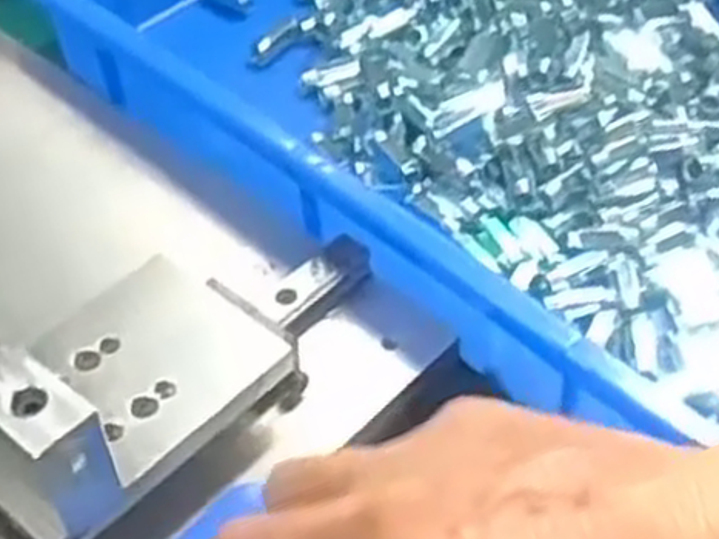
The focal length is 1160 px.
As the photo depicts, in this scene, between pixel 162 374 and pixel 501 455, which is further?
pixel 162 374

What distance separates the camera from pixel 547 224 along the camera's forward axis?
0.459 metres

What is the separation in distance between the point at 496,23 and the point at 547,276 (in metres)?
0.127

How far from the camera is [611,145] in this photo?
17.95 inches

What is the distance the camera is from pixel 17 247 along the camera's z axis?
0.443 m

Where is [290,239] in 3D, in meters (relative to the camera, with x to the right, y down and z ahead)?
(-0.026, -0.011, 0.442)

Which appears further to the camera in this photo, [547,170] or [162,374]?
[547,170]

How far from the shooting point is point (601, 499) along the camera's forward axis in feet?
0.817

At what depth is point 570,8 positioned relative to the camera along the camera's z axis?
497 mm

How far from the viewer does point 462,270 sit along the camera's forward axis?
0.376 meters

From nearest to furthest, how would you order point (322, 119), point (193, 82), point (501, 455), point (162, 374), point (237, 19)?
point (501, 455) → point (162, 374) → point (193, 82) → point (322, 119) → point (237, 19)

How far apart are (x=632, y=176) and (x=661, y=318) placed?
0.063 metres

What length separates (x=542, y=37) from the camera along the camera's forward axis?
49.2 cm

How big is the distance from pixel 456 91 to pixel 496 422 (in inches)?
9.56

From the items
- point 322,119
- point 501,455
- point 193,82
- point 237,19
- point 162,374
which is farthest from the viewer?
point 237,19

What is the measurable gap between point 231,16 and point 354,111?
0.318ft

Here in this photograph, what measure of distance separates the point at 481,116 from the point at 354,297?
111 mm

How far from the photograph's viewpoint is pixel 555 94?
1.561ft

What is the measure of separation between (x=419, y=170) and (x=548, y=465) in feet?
0.759

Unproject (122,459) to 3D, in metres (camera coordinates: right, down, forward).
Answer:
(-0.066, 0.054, 0.330)

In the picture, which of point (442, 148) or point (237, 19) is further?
point (237, 19)

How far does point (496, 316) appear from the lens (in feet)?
1.221

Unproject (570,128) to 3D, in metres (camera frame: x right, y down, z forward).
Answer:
(0.086, -0.057, 0.468)
